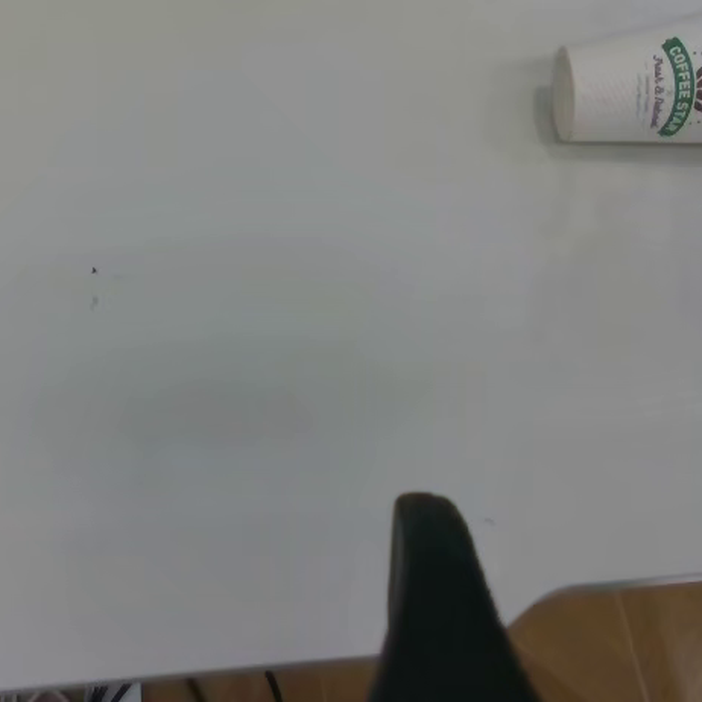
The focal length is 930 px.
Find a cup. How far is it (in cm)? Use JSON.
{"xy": [649, 91], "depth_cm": 53.2}
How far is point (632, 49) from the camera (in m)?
0.534
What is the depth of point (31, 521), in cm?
48.4
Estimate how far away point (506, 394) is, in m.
0.513
